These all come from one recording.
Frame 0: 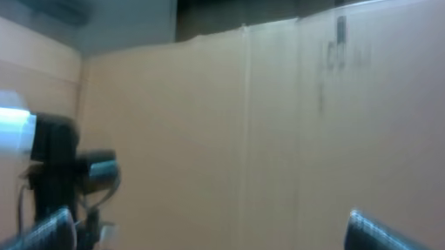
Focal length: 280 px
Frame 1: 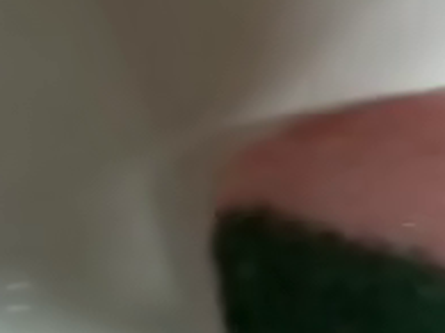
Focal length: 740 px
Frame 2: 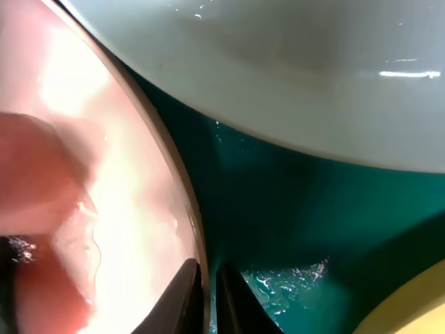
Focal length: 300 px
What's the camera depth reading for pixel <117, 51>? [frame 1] I'd estimate 77 mm.
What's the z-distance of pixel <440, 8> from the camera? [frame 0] It's roughly 577 mm from the lens.
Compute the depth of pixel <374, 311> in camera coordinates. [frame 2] 101 mm.
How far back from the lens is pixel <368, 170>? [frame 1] Approximately 83 mm.
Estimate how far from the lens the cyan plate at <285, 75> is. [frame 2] Maybe 79 mm.
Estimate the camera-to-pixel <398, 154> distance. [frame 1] Its depth is about 82 mm.
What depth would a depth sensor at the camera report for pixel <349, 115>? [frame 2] Maybe 80 mm.
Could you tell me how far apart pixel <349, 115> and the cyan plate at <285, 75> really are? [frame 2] The distance is about 20 mm.
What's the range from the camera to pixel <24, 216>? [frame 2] Approximately 91 mm.
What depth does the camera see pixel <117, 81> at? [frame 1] About 79 mm from the camera.
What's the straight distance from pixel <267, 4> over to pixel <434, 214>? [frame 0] Roughly 592 mm.
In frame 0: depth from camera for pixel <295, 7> 708 mm or so.
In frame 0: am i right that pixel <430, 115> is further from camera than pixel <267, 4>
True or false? False.
